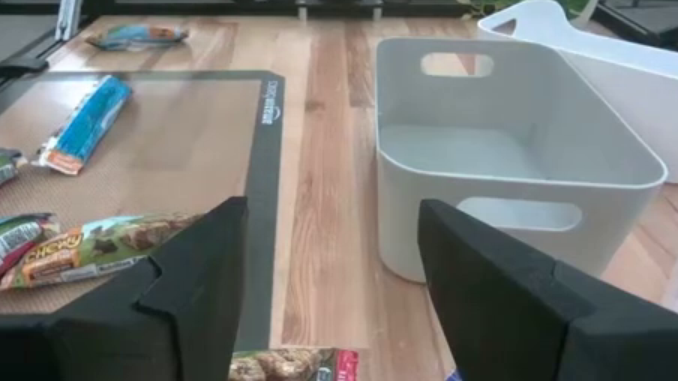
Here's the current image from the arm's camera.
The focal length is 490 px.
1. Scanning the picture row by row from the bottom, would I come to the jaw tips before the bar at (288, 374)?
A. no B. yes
A
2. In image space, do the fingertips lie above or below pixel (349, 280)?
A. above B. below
A
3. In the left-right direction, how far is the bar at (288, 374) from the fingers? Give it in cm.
Left by 1.1 centimeters
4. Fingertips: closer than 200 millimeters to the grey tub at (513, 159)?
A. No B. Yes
A
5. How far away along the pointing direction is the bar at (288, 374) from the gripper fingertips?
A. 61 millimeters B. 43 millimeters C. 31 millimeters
A
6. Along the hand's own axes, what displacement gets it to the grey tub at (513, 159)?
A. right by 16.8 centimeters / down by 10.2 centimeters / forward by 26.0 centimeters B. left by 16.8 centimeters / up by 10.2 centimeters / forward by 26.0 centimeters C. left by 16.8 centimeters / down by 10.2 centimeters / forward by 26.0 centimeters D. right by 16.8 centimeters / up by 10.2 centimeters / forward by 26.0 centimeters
A
